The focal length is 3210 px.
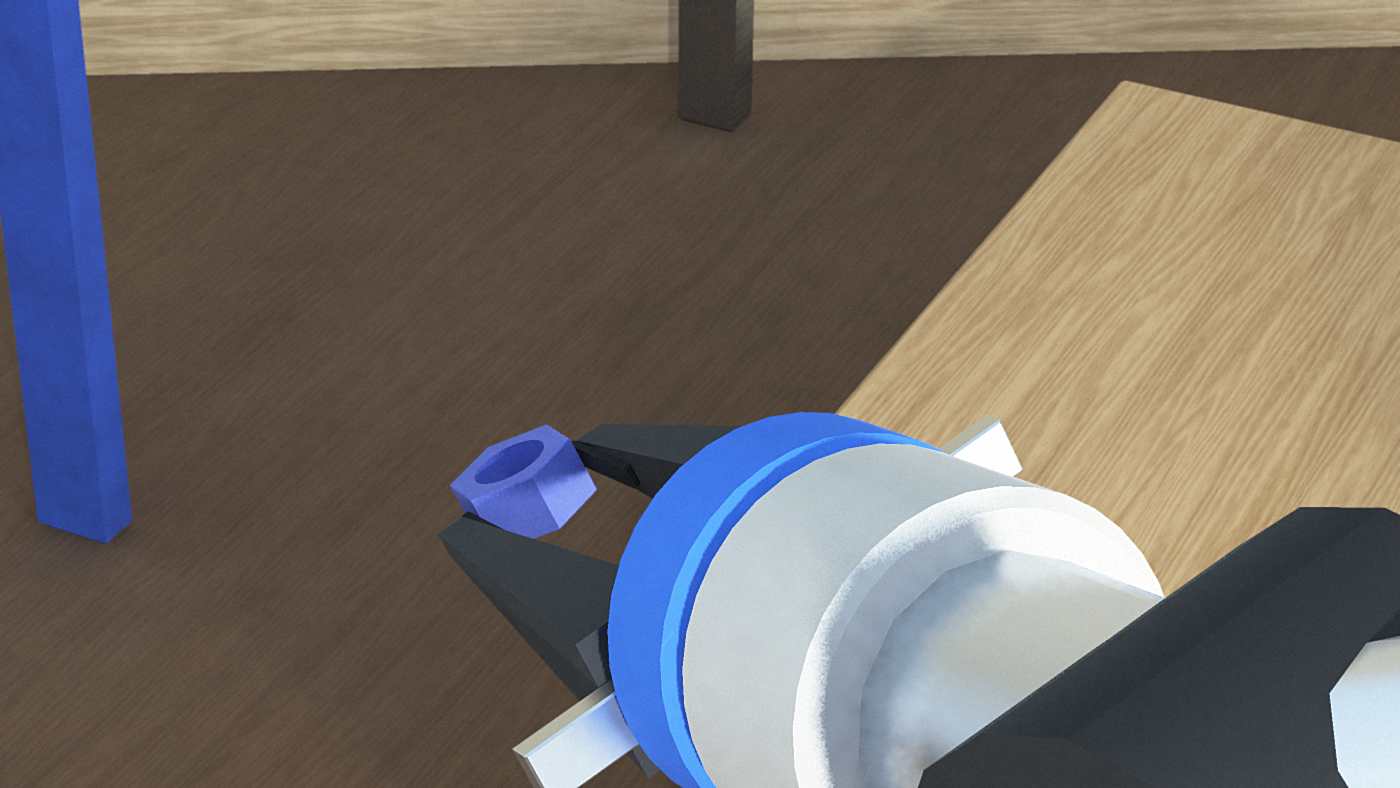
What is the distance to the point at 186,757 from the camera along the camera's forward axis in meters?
2.07

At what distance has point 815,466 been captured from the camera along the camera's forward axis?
1.821 ft

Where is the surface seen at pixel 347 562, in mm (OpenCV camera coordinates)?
(-247, 118, 2249)

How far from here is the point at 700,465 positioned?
57.5 cm

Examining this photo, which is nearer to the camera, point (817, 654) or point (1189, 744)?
point (1189, 744)

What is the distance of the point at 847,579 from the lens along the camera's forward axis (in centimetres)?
51.7

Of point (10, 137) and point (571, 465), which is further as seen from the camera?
point (10, 137)

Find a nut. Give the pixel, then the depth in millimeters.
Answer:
(526, 483), 690 millimeters

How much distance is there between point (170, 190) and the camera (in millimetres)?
2697

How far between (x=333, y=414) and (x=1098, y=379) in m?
0.89

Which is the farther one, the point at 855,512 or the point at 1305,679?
the point at 855,512

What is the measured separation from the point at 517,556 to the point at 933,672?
167mm

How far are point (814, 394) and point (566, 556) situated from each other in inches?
71.15

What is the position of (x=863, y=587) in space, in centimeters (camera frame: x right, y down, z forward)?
(2.6, 3.1, 51.6)

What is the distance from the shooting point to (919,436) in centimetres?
162.0

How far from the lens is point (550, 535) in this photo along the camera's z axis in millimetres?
2280

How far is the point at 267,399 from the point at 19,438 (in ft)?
0.61

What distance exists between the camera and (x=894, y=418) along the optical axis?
1.63 metres
